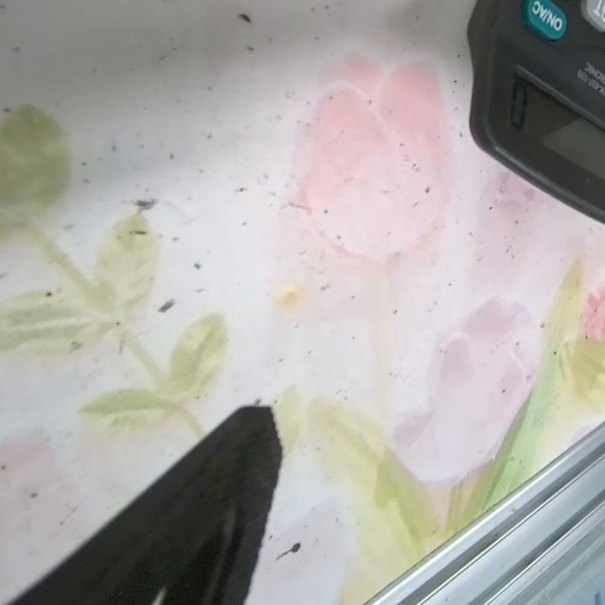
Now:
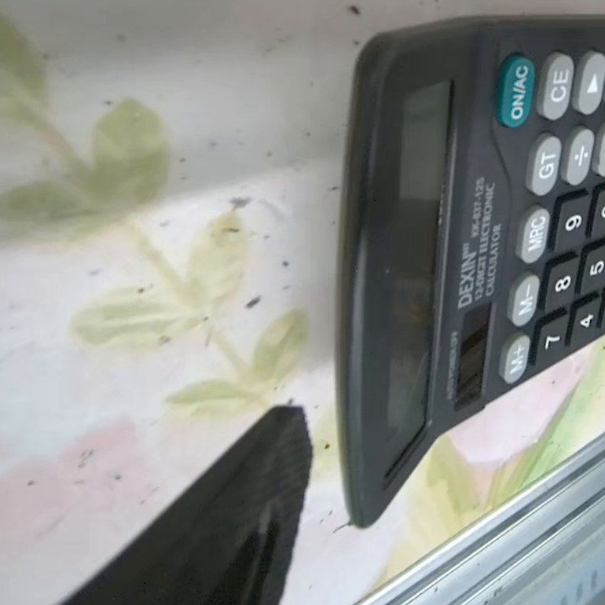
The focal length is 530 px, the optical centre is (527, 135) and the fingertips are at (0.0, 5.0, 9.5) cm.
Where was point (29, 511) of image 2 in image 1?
out of view
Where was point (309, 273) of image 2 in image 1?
[224, 276]
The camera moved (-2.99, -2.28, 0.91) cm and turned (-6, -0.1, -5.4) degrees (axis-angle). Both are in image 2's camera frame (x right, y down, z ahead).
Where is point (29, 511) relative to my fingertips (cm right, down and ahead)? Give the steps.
Match in image 1: out of view, so can't triangulate
Estimated depth ≈ 12.9 cm
Right of the camera ≈ -12.1 cm
Down from the camera ≈ 8.6 cm
Offset = (right, down, depth) − fingertips = (-12.1, 8.6, 12.9) − (0.0, 5.0, 9.5) = (-12.1, 3.6, 3.4) cm
Between the fingers? no
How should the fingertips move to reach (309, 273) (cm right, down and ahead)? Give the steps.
Match in image 1: (224, 276)
Lens distortion: small
Corrected for the turn = (224, 276) rotated by (6, 0.1, 5.4) degrees = (222, 190)
Shift in x = 222 − 309 = -87 px
Pixels from centre = 222 − 527 = -305 px
Depth = (focal length × move right − pixels from centre × move ahead) ÷ shift = (530 × (-2.99) − (-305) × 0.91) ÷ (-87) = (-1584.7 − (-277.55)) ÷ (-87) = -1307.15 ÷ (-87) = 15.0 cm
Right of the camera ≈ -6.1 cm
Down from the camera ≈ 3.7 cm
Offset = (right, down, depth) − fingertips = (-6.1, 3.7, 15.0) − (0.0, 5.0, 9.5) = (-6.1, -1.3, 5.5) cm
Between the fingers? no
